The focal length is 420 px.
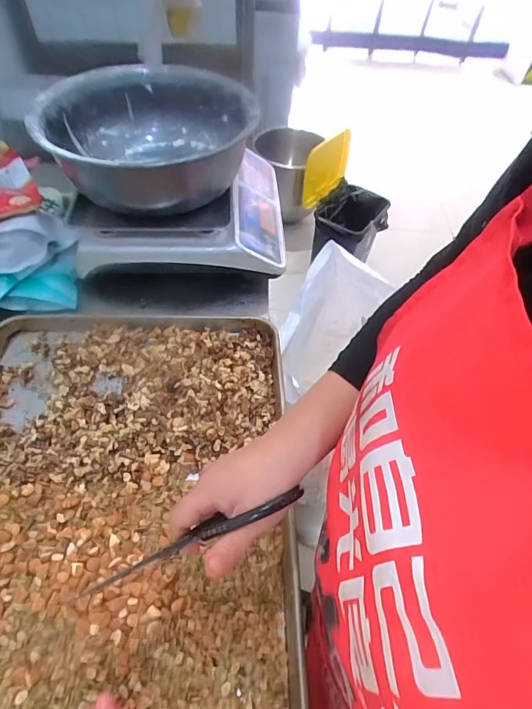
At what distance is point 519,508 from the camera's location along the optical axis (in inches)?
5.98

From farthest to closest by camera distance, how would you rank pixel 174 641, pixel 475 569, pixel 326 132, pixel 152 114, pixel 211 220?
pixel 326 132, pixel 152 114, pixel 211 220, pixel 174 641, pixel 475 569

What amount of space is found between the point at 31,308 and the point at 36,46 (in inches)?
41.76

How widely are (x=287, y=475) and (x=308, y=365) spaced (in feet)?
2.72

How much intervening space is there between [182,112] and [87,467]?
59.7 centimetres

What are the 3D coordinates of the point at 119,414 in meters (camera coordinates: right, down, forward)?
(-0.187, 0.077, 0.529)

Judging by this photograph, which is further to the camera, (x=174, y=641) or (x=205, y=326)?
(x=205, y=326)

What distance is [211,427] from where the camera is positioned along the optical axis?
0.52 meters

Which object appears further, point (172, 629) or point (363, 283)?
point (363, 283)

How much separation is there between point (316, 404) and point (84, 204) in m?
0.45

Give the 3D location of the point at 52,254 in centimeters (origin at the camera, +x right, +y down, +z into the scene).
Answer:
(-32.6, -15.3, 63.5)

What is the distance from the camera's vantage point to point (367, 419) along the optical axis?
0.23m

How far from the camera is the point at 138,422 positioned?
516 mm

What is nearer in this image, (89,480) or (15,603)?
(15,603)

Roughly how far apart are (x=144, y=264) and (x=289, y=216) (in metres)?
1.39

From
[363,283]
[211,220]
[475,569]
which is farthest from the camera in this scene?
[363,283]

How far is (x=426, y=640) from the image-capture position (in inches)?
6.44

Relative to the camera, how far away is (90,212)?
22.97 inches

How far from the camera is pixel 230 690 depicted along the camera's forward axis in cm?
38.3

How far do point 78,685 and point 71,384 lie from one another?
33.0 cm

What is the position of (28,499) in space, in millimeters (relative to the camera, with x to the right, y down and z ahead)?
(-266, 163, 466)

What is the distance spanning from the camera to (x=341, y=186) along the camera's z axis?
157.2 cm

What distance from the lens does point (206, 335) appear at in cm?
61.1
